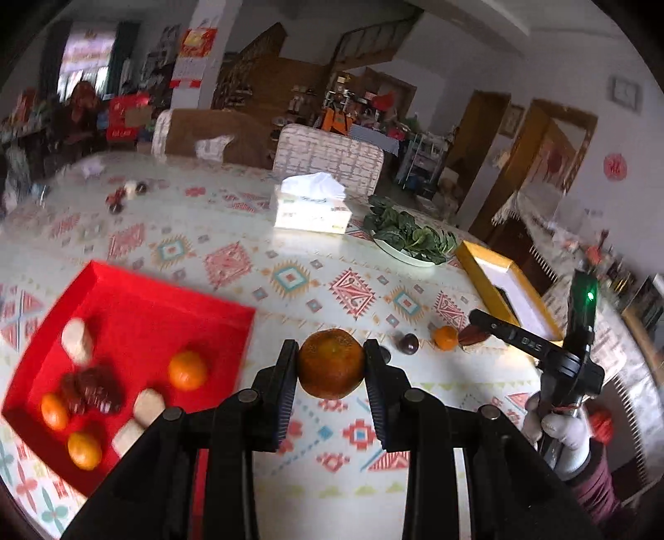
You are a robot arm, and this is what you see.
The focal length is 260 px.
How far is the patterned desk at x=290, y=249 from where the picture was taken (mm)? No need to be exact. 407 mm
Need depth of the red tray at x=137, y=291 from the camera. I need it in mm. No need to be exact. 237 mm
Please give distance of the patterned desk at x=290, y=249 from the red tray at x=137, y=291. I need it in mm. No need to be exact. 243 mm
does the spot at pixel x=284, y=224 exceed 300 mm in distance from the camera
(Y/N) Y
How far is the spot at pixel x=424, y=309 located from the spot at pixel x=240, y=398 (mm)? No need to be exact. 365 mm
Checking: how far is the dark plum-like fruit at x=409, y=342 from my camera right now (mm)? No need to be exact. 298 mm
For the spot at pixel x=428, y=98 and the spot at pixel x=270, y=349, whose distance to the camera is larger? the spot at pixel x=428, y=98
Measure the spot at pixel x=284, y=224 to the dark plum-like fruit at x=409, y=342, straight line. I need it in mm. No need to be exact. 282 mm
